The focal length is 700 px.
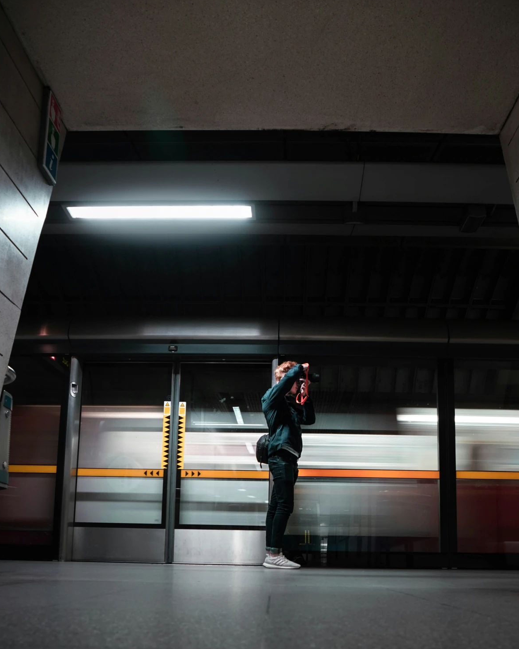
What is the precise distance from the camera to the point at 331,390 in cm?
839

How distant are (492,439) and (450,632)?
284 inches

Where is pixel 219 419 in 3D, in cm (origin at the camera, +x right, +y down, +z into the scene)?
(-48, 114, 835)

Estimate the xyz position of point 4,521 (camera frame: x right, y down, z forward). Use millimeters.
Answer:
(-2965, 2290, 8096)

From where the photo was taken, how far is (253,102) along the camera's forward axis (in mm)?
4551

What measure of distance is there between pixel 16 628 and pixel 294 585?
6.21 feet

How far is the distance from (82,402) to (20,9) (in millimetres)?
5342

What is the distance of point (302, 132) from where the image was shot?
5.84 m

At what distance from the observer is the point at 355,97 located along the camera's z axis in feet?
14.7

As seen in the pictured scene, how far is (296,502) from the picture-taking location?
8.02 m

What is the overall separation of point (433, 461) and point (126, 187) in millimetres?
4652

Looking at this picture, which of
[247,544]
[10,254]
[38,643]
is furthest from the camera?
[247,544]

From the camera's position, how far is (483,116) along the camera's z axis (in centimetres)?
459

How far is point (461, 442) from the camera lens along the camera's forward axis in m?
8.07

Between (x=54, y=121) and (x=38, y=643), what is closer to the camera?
(x=38, y=643)

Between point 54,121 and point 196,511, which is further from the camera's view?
point 196,511

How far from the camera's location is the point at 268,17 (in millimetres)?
3910

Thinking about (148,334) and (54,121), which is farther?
(148,334)

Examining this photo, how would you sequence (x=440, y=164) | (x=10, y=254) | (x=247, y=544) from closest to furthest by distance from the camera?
(x=10, y=254), (x=440, y=164), (x=247, y=544)

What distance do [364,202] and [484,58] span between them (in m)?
2.21

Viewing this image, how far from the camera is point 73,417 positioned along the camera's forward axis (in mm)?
8244

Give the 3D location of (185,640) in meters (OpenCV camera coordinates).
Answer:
(-0.12, 0.53, 1.16)

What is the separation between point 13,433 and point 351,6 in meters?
6.50
